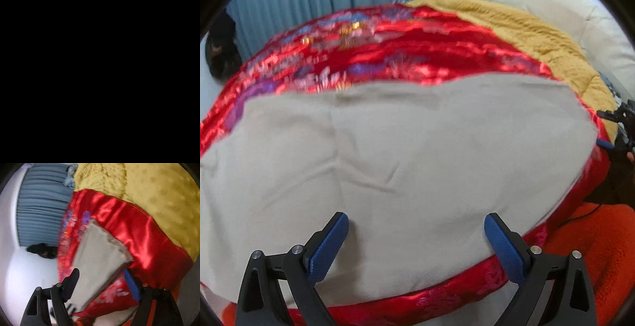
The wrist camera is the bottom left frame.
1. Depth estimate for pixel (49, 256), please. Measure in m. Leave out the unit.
2.33
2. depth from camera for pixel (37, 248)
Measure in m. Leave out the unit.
2.07
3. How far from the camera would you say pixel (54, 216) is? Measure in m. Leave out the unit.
1.94
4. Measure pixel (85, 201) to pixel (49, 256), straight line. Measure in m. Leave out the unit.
2.72
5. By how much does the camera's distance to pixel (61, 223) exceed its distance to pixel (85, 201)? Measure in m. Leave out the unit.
1.15
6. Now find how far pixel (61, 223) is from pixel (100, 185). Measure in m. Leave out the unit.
1.58
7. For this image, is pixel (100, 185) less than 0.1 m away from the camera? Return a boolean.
False
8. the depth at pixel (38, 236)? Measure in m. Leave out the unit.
2.07
